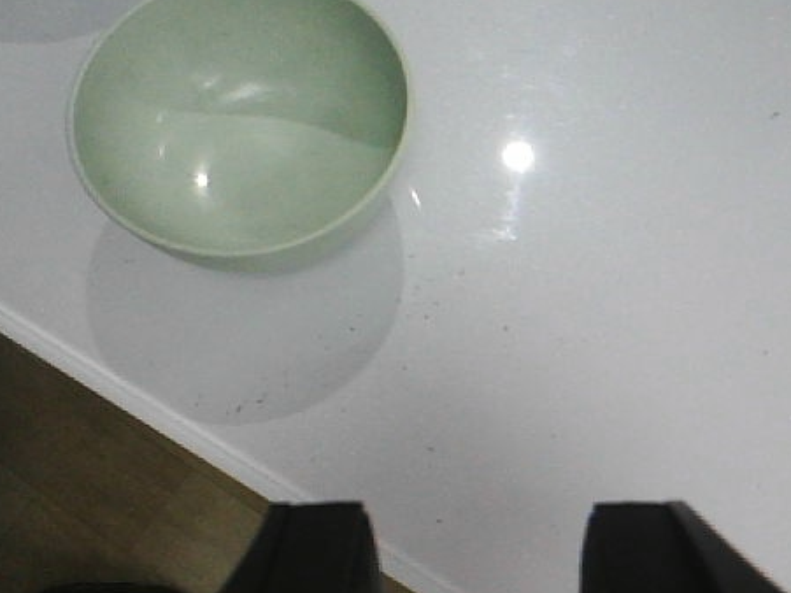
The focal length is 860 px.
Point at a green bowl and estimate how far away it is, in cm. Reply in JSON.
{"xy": [241, 109], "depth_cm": 39.2}
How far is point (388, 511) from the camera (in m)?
0.341
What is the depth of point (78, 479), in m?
1.109
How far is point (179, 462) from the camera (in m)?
1.117
